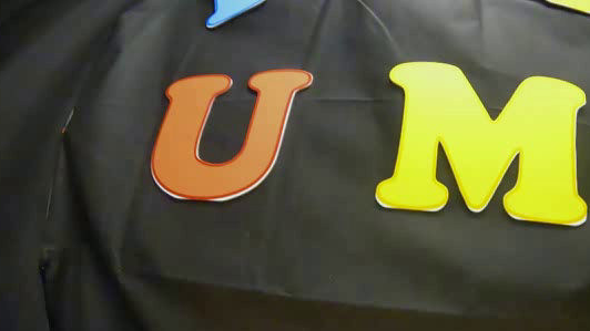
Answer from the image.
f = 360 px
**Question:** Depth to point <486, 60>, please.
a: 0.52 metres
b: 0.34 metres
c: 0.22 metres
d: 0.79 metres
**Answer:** a

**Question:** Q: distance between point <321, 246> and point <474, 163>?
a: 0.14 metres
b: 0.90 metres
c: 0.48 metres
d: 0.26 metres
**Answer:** d

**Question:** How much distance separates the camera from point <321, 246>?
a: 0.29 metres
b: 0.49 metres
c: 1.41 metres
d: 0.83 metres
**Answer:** b

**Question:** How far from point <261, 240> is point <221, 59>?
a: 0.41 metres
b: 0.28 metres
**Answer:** a

